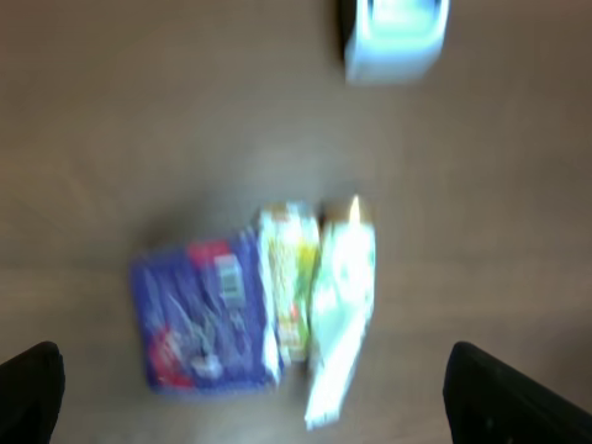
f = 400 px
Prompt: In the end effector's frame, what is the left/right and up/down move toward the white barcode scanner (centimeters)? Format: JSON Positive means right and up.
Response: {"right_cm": 13.7, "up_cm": 7.1}

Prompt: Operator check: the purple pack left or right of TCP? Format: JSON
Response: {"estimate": "left"}

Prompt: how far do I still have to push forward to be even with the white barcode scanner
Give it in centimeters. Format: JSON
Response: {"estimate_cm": 34.0}

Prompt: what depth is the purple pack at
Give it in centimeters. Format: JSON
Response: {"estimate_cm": 32.2}

